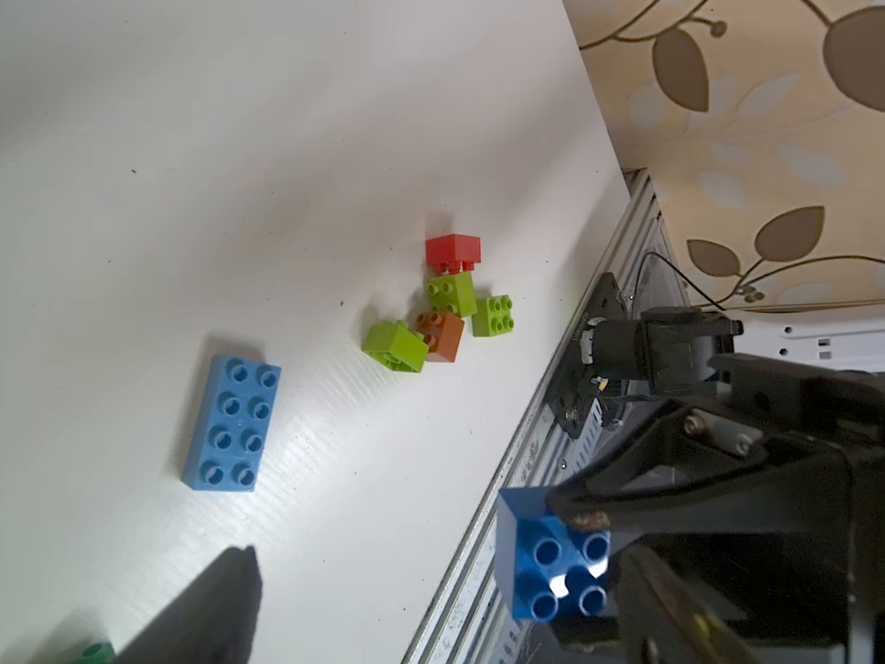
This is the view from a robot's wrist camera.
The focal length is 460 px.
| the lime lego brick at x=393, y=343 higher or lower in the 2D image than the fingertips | Higher. |
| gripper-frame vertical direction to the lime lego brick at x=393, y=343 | Down. |
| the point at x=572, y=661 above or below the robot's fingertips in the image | Below. |
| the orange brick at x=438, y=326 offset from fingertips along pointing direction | 231 millimetres. |
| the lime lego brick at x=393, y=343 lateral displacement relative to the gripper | Left by 29 millimetres. |
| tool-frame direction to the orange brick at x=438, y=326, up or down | Down. |
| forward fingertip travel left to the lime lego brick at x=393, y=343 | 195 millimetres. |
